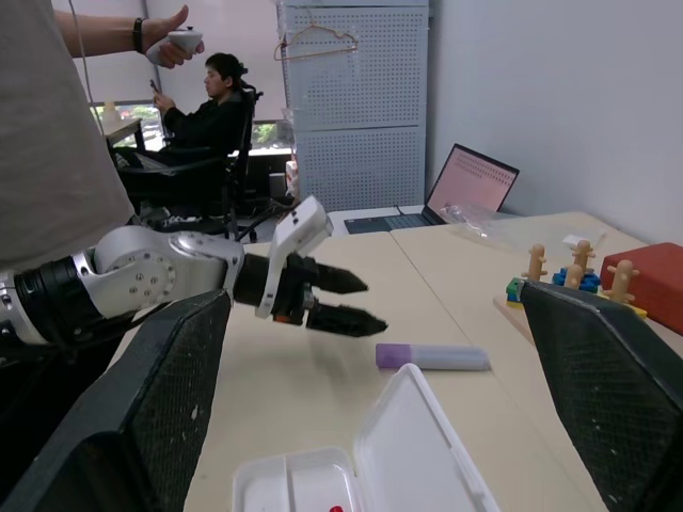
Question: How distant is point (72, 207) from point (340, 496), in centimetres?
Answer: It comes to 59.2 centimetres.

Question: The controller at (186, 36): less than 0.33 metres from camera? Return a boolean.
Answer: false

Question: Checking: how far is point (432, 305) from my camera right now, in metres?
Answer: It's roughly 0.549 metres from the lens.

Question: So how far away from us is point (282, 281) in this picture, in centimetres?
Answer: Roughly 37.6 centimetres from the viewpoint.

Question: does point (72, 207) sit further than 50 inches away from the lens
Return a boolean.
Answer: false

